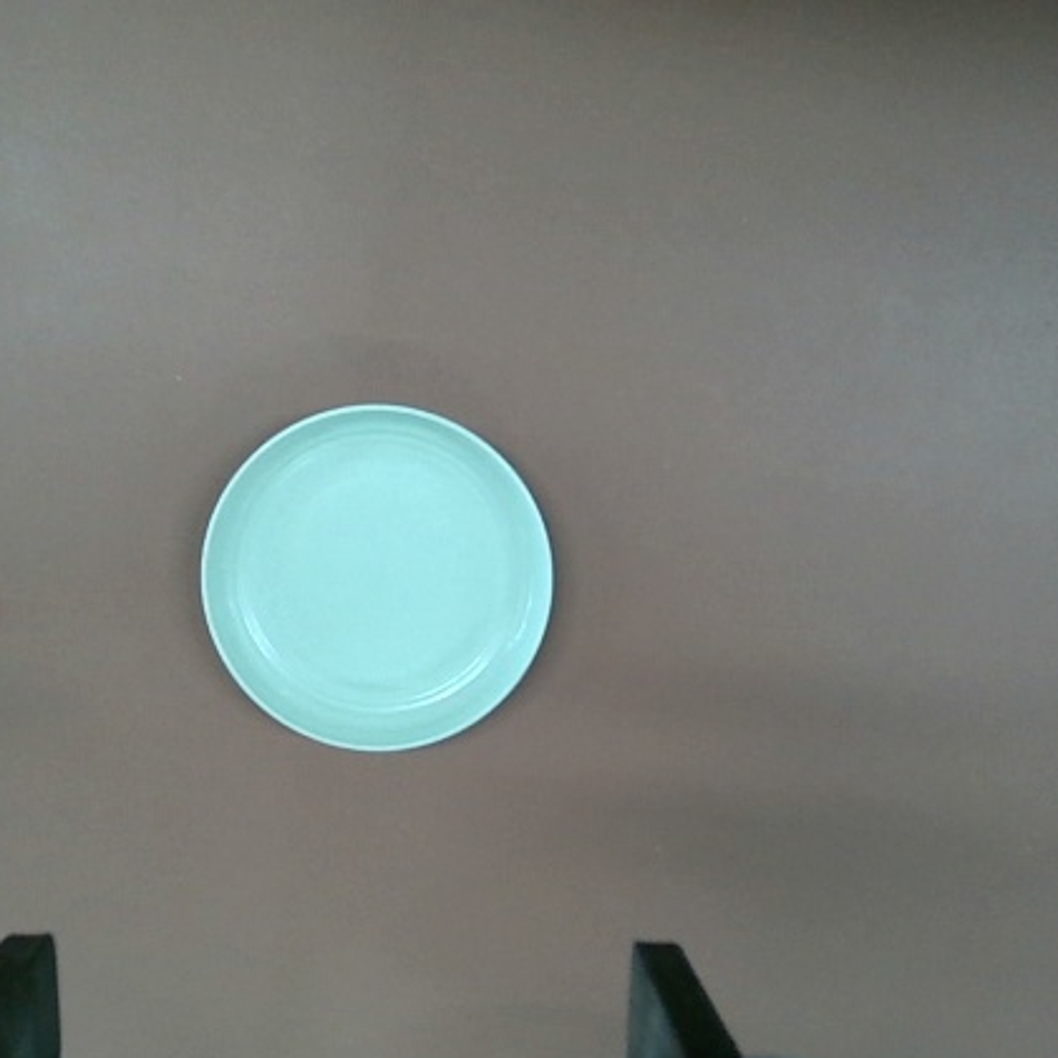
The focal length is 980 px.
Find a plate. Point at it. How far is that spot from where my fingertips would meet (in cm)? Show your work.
Where the fingertips would meet: pixel (352, 963), depth ≈ 16.4 cm
Plate: pixel (374, 547), depth ≈ 56.7 cm
Ahead = object depth - fingertip depth = 56.7 - 16.4 = 40.3 cm
Right of the fingertips ≈ -1.4 cm
Down from the fingertips ≈ -9.5 cm
Straight-line distance = √(ahead² + right² + down²) = √(40.3² + (-1.4)² + (-9.5)²) = 41.4 cm
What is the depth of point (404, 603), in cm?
57.4
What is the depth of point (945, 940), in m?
0.61
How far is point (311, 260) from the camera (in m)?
0.54
